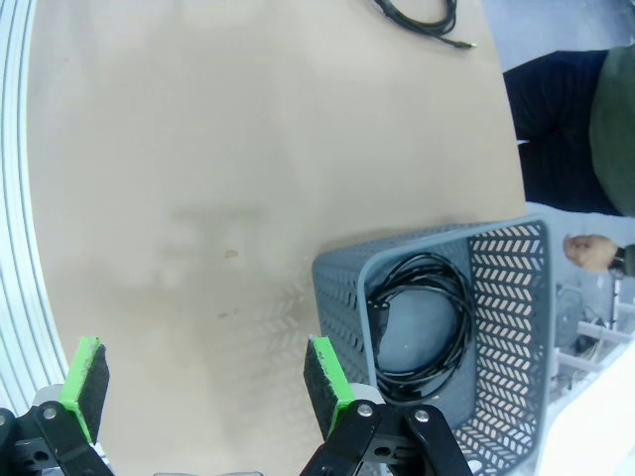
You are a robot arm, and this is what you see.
true distance the spot at [193, 143] to the spot at [172, 229] - 7.8 centimetres.
shallower of the spot at [471, 302] and the spot at [193, 143] - The spot at [193, 143].
distance between the spot at [222, 59] and the spot at [380, 97] - 15.7 centimetres.
the spot at [405, 233] distance from the spot at [250, 39] - 24.0 centimetres.
the spot at [222, 59] depth estimate - 29.8 centimetres.
the spot at [250, 39] camera depth - 30.5 centimetres.
sensor-to-spot at [405, 233] distance - 33.4 centimetres.
